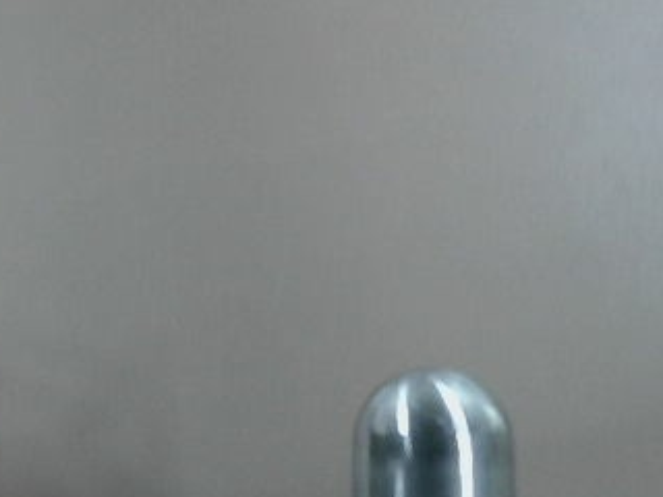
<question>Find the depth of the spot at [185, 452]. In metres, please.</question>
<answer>0.386m or so.</answer>
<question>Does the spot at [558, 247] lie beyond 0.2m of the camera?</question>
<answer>yes</answer>
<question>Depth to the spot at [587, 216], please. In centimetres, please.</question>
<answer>Close to 42.7cm.</answer>
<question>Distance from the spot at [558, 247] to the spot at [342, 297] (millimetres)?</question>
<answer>Straight line: 98mm.</answer>
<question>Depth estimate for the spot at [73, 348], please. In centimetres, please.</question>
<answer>It's 40.5cm away.</answer>
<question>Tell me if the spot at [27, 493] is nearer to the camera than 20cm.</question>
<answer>no</answer>
